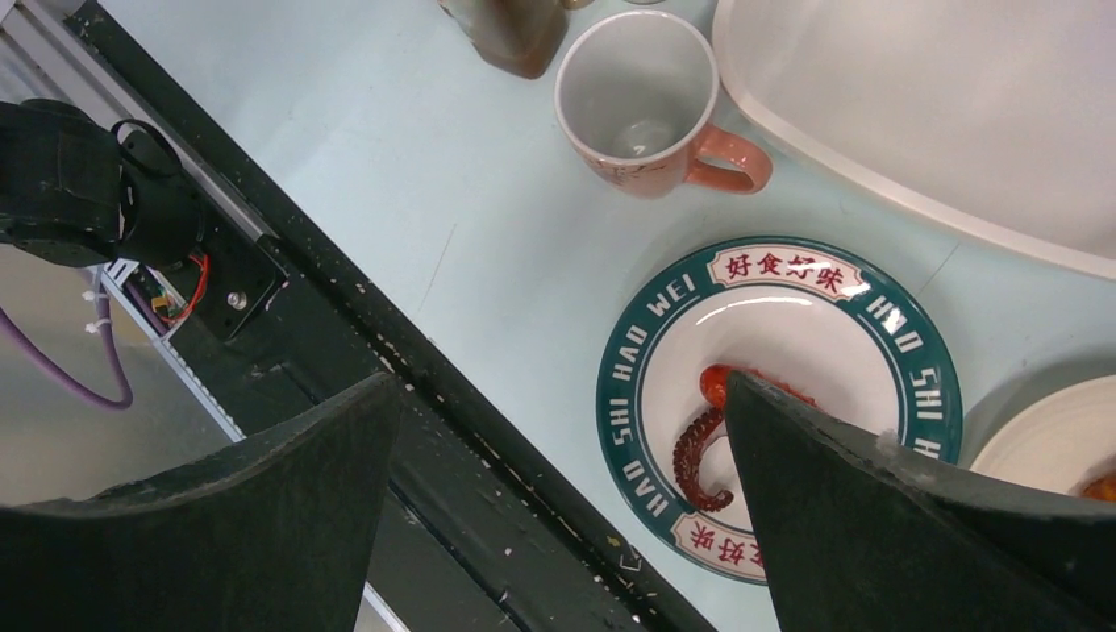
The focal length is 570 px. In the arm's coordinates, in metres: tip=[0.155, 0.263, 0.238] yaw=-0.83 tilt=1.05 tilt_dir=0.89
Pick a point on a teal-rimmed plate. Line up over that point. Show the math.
Teal-rimmed plate: pixel (619, 396)
Spot straight below the gripper: (646, 395)
Error right in the picture ≈ -0.016 m
Error up in the picture ≈ -0.001 m
Picture right, in the arm's axes = (cos(yaw), sin(yaw)) = (cos(-0.83), sin(-0.83)) = (0.675, -0.738)
Picture up, in the arm's axes = (-sin(yaw), cos(yaw)) = (0.738, 0.675)
Move = error right × picture right + error up × picture up = -0.016 × (0.675, -0.738) + (-0.001) × (0.738, 0.675) = (-0.012, 0.011) m
Target = tip + move = (0.155, 0.263) + (-0.012, 0.011) = (0.143, 0.274) m
Distance to move = √((-0.012)² + 0.011²) = 0.016 m
Lined up before the move (within 0.02 m)? 0.016 < 0.02, so yes
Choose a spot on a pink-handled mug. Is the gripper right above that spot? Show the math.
Pink-handled mug: pixel (641, 99)
Spot straight below the gripper: (646, 395)
Error right in the picture ≈ 0.005 m
Error up in the picture ≈ 0.179 m
Picture right, in the arm's axes = (cos(yaw), sin(yaw)) = (cos(-0.83), sin(-0.83)) = (0.675, -0.738)
Picture up, in the arm's axes = (-sin(yaw), cos(yaw)) = (0.738, 0.675)
Move = error right × picture right + error up × picture up = 0.005 × (0.675, -0.738) + 0.179 × (0.738, 0.675) = (0.135, 0.117) m
Target = tip + move = (0.155, 0.263) + (0.135, 0.117) = (0.290, 0.380) m
Distance to move = √(0.135² + 0.117²) = 0.179 m
Lined up (within 0.02 m)? 0.179 ≥ 0.02, so no
